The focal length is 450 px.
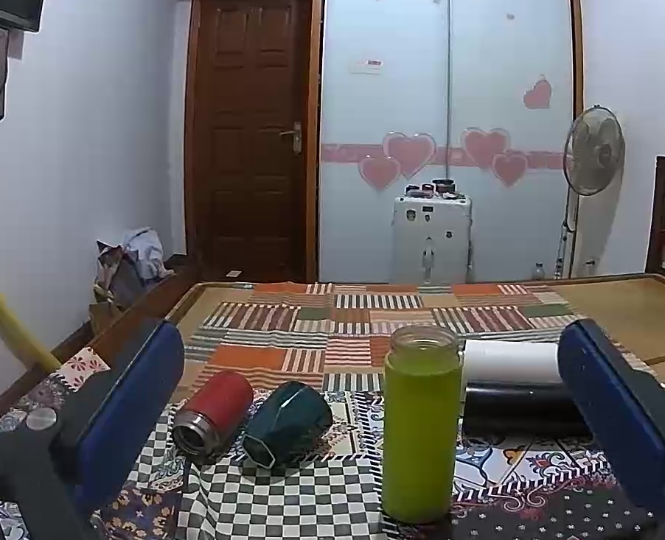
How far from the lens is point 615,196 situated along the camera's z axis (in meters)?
1.956

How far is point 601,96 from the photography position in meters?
1.971

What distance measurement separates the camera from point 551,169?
90.78 inches

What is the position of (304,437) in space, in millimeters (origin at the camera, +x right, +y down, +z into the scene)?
(-31, 175, 447)

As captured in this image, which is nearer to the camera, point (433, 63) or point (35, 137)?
point (35, 137)

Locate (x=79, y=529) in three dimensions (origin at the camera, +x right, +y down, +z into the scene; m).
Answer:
(-0.039, 0.042, 0.053)

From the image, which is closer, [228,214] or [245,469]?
[245,469]

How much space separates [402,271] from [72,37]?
5.949ft

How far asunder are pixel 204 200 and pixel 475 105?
6.116 ft

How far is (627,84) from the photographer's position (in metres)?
1.721

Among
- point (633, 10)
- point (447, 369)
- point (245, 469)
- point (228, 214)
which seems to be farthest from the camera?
point (228, 214)

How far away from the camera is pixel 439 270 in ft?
6.790

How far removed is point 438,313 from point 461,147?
127.0 centimetres

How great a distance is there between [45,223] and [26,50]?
2.139 ft

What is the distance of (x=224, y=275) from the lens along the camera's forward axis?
303.7cm

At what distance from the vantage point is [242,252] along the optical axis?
3080mm

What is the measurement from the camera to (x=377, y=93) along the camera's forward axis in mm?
2240

